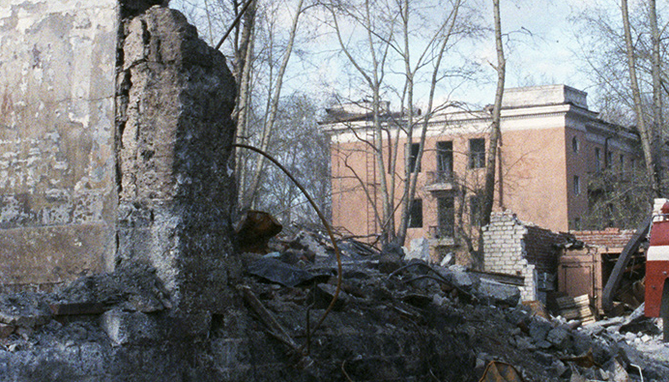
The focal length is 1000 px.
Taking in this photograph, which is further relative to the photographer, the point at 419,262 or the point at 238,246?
the point at 419,262

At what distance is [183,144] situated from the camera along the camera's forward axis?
6.58 m

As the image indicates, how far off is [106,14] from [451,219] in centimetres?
3583

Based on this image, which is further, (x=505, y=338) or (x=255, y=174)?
(x=255, y=174)

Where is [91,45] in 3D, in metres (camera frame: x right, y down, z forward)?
(-1.65, -0.99, 6.92)

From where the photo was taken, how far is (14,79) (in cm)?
727

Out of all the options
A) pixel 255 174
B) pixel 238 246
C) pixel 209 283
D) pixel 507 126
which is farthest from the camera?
pixel 507 126

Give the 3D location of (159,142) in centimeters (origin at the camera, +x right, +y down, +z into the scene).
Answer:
(-113, -32, 658)

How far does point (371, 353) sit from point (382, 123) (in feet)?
96.0

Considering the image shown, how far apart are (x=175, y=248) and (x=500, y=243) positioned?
18976mm

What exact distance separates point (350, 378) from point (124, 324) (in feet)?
7.01

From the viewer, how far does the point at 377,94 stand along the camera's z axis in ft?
107

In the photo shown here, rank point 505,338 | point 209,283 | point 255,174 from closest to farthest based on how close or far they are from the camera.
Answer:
1. point 209,283
2. point 505,338
3. point 255,174

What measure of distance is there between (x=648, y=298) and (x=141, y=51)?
30.2 feet

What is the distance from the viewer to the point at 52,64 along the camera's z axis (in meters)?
7.10

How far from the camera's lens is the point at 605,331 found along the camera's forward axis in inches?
694

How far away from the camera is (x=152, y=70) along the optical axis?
6.65m

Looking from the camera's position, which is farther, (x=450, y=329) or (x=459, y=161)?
(x=459, y=161)

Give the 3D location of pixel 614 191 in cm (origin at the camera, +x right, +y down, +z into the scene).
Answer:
(980, 1, 3442)

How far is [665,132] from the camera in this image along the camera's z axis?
87.9ft

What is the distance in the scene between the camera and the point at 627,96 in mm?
25593

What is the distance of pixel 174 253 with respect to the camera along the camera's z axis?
256 inches

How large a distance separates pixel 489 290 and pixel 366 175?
2944 centimetres
